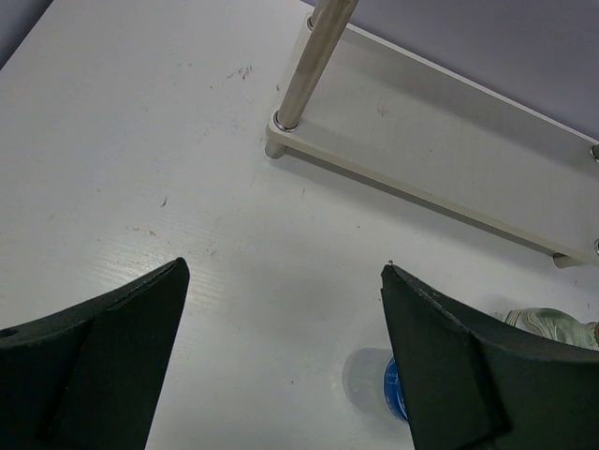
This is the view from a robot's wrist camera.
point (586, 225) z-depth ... 495 mm
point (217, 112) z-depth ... 463 mm
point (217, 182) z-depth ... 435 mm
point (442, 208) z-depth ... 515 mm
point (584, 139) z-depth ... 548 mm
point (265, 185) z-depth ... 451 mm
